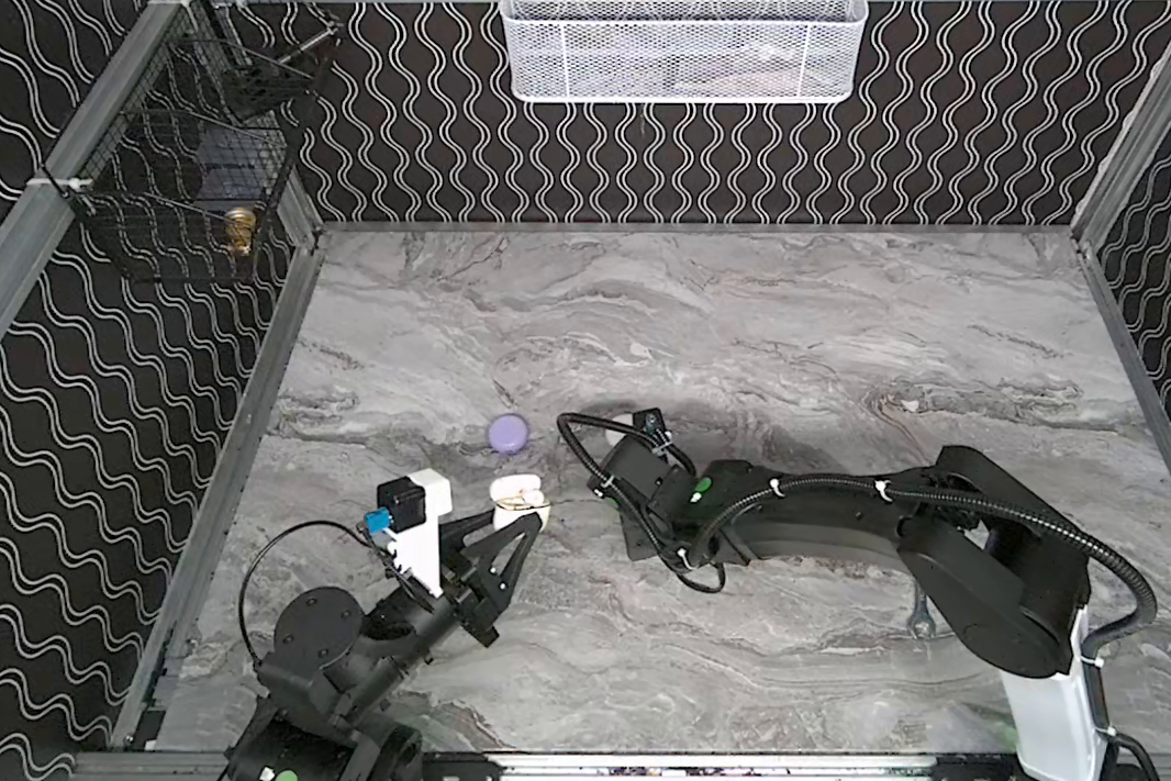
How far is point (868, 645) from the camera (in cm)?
85.6
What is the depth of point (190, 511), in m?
0.981
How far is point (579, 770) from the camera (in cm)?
79.1
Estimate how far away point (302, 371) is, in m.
1.069
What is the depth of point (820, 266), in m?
1.195
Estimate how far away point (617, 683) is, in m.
0.833
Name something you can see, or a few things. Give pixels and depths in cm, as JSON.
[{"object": "purple earbud charging case", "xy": [509, 434], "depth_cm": 100.4}, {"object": "brass fitting in basket", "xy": [240, 221], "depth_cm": 83.1}, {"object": "white wire mesh basket", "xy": [631, 32], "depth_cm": 103.8}, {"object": "black wire basket", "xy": [182, 168], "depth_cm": 95.8}]
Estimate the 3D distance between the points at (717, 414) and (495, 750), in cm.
44.8
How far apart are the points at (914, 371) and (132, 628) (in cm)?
95.7
